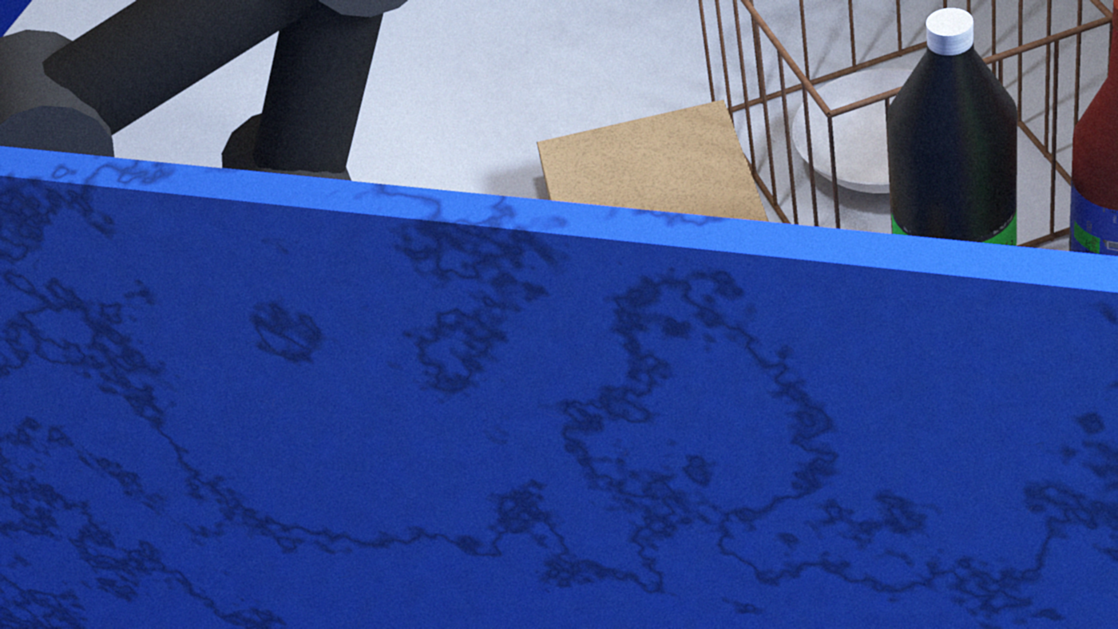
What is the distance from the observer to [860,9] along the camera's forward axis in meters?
1.811

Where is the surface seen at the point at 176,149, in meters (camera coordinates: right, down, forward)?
(-0.362, -0.156, 1.824)

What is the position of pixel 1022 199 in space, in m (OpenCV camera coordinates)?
(0.382, -0.095, 1.591)

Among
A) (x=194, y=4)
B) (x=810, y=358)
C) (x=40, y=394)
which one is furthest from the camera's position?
(x=194, y=4)

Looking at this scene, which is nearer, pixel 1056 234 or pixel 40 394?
pixel 40 394

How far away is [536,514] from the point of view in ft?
3.158

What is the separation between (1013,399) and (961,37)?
1.693 feet

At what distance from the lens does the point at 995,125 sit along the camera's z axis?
129.1 centimetres

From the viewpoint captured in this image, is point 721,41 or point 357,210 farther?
point 721,41

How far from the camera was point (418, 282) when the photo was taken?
864mm

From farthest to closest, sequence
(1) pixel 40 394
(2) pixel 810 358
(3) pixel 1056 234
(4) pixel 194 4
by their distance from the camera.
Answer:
(3) pixel 1056 234
(4) pixel 194 4
(1) pixel 40 394
(2) pixel 810 358

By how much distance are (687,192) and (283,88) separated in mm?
346

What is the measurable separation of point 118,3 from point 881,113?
32.69 inches

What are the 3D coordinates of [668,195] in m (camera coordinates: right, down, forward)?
(0.090, -0.097, 1.581)

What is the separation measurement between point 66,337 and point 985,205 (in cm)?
64.9

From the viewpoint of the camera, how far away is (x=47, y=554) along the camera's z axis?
1.150 metres

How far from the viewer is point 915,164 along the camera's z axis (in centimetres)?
131.1

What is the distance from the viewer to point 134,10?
1.401 metres

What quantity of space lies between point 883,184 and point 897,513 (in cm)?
73.3

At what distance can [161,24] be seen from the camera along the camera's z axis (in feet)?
4.552

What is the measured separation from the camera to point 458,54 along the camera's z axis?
1.861 m

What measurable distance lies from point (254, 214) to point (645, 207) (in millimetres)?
740
